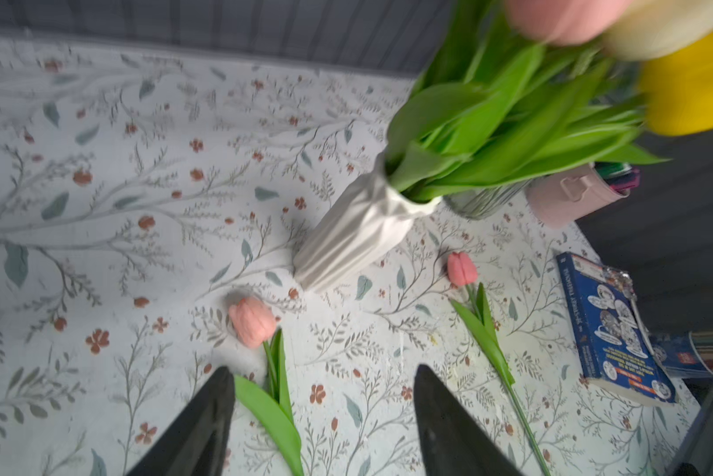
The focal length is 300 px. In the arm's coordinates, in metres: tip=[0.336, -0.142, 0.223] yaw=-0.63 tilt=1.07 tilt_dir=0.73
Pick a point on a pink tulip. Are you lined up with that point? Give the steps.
Pink tulip: at (252, 317)
Going straight down, the gripper lands at: (237, 399)
Error right in the picture ≈ 0.001 m
Error up in the picture ≈ 0.059 m
Picture right, in the arm's axes = (cos(yaw), sin(yaw)) = (cos(-0.63), sin(-0.63)) = (0.808, -0.589)
Picture up, in the arm's axes = (-sin(yaw), cos(yaw)) = (0.589, 0.808)
Move = error right · picture right + error up · picture up = 0.001 · (0.808, -0.589) + 0.059 · (0.589, 0.808) = (0.036, 0.047) m
Goal = tip + move = (0.336, -0.142) + (0.036, 0.047) = (0.372, -0.095) m
Length of the move = √(0.036² + 0.047²) = 0.059 m
Lined up (within 0.02 m)? 0.059 ≥ 0.02, so no
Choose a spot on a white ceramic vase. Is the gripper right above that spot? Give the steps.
White ceramic vase: at (369, 220)
Going straight down, the gripper lands at: (237, 399)
Error right in the picture ≈ 0.058 m
Error up in the picture ≈ 0.098 m
Picture right, in the arm's axes = (cos(yaw), sin(yaw)) = (cos(-0.63), sin(-0.63)) = (0.808, -0.589)
Picture up, in the arm's axes = (-sin(yaw), cos(yaw)) = (0.589, 0.808)
Move = error right · picture right + error up · picture up = 0.058 · (0.808, -0.589) + 0.098 · (0.589, 0.808) = (0.105, 0.045) m
Goal = tip + move = (0.336, -0.142) + (0.105, 0.045) = (0.441, -0.097) m
Length of the move = √(0.105² + 0.045²) = 0.114 m
Lined up (within 0.02 m)? 0.114 ≥ 0.02, so no
